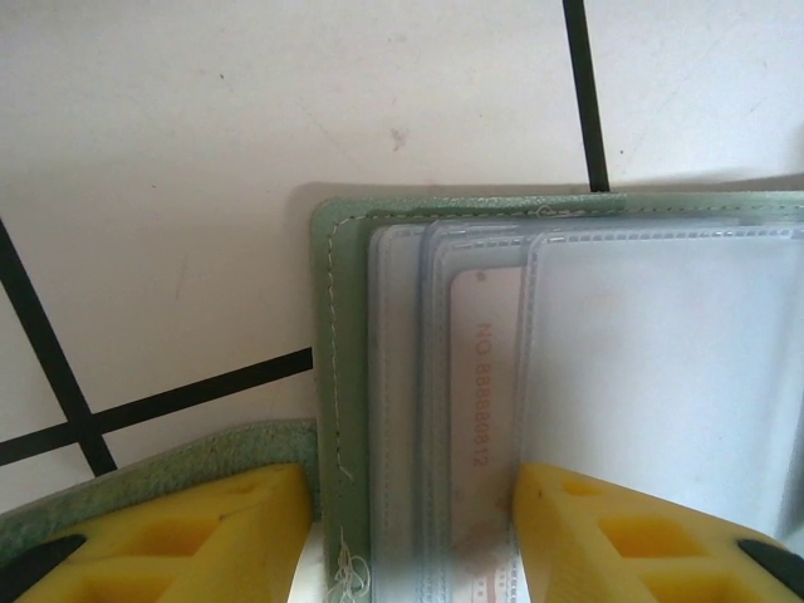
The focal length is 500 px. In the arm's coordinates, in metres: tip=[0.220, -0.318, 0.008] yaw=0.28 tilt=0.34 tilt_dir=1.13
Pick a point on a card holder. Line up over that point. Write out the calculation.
Card holder: at (342, 377)
Where the gripper would land: (407, 485)
Offset right in the image ≈ -0.012 m
Offset up in the image ≈ 0.023 m
Image right, in the arm's axes = (cos(yaw), sin(yaw)) = (cos(0.28), sin(0.28)) = (0.961, 0.276)
Image up, in the arm's axes = (-sin(yaw), cos(yaw)) = (-0.276, 0.961)
Move = offset right × image right + offset up × image up = -0.012 × (0.961, 0.276) + 0.023 × (-0.276, 0.961) = (-0.018, 0.019) m
Goal = tip + move = (0.220, -0.318) + (-0.018, 0.019) = (0.202, -0.299) m
Distance to move = √((-0.018)² + 0.019²) = 0.026 m
Lined up before the move (within 0.02 m)? 0.026 ≥ 0.02, so no
